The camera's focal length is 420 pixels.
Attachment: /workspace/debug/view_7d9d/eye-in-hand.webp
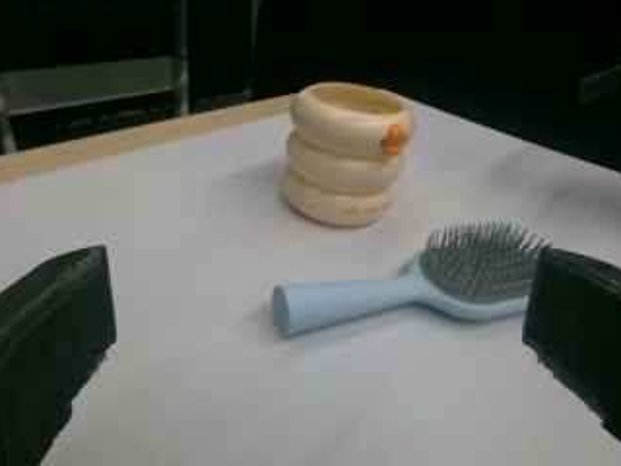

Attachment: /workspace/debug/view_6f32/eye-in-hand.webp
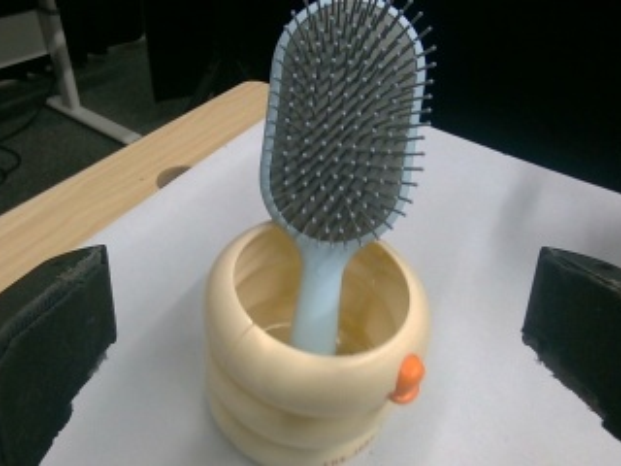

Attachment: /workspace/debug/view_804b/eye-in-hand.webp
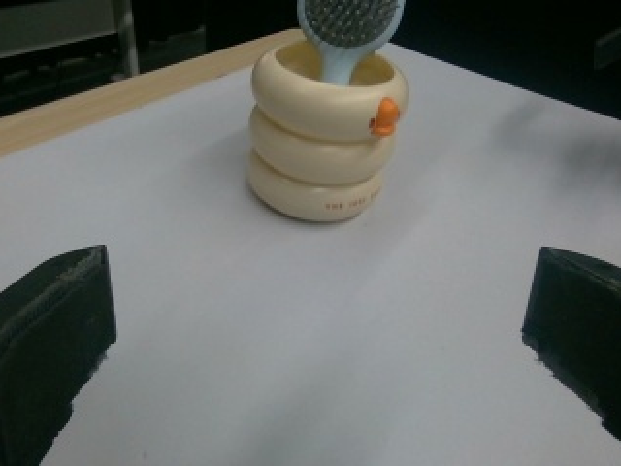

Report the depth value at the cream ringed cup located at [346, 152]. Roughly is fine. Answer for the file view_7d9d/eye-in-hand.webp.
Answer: 32 cm.
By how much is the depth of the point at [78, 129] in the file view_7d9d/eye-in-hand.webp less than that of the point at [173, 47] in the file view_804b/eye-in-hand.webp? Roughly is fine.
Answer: 34 cm.
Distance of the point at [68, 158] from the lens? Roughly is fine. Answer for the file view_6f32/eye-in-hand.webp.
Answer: 141 cm.
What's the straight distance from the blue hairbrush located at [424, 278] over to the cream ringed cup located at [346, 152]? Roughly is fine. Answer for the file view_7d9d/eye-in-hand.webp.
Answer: 11 cm.
